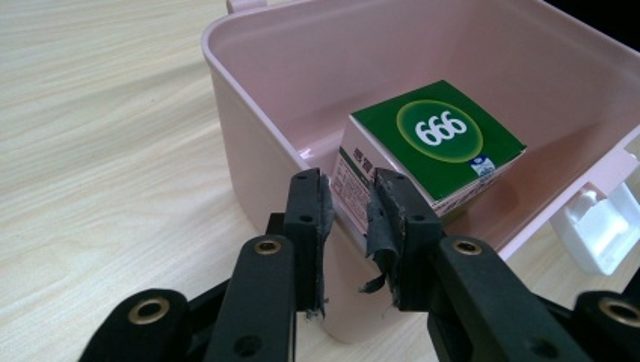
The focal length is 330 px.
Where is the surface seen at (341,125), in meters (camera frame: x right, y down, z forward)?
(0.019, -0.049, 0.290)

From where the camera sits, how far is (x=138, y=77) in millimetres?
308

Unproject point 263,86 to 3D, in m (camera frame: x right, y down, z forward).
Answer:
(-0.036, -0.059, 0.205)

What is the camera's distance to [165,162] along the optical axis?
0.257 m

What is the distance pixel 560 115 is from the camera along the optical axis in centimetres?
23.1

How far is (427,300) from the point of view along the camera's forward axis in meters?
0.079

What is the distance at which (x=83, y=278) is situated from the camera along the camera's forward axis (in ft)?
0.659

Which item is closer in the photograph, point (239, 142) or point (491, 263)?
point (491, 263)

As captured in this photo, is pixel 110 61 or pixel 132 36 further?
pixel 132 36

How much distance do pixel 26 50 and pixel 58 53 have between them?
2.7cm

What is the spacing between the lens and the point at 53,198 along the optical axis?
228mm

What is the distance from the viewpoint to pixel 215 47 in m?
0.161

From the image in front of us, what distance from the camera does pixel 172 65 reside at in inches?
12.79

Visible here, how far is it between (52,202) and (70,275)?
0.059 metres

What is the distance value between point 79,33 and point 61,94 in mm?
94

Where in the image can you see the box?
[255, 151]

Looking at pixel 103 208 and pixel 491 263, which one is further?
pixel 103 208

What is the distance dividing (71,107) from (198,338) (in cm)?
30.0
